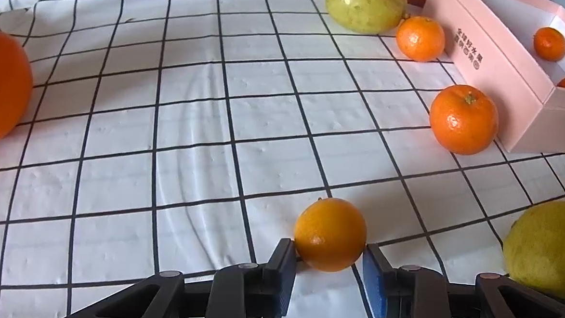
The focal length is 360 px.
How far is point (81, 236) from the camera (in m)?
0.150
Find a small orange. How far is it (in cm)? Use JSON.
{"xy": [330, 233], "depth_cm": 13.9}
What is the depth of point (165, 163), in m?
0.188
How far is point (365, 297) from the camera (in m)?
0.164
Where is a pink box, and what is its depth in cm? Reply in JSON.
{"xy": [495, 18], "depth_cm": 25.0}
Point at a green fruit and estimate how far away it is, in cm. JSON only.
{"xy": [557, 248], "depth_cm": 15.0}
